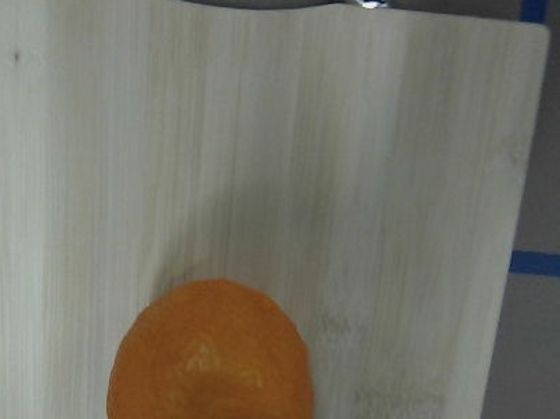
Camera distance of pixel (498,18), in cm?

Somewhere near 22.9 cm.

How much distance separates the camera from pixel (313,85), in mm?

About 218 mm.

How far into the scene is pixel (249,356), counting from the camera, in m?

The depth is 0.197 m.

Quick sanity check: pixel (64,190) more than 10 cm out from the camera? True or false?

True

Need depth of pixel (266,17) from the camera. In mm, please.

Its depth is about 213 mm.

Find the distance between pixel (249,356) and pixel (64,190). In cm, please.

I'd say 8.9 cm.

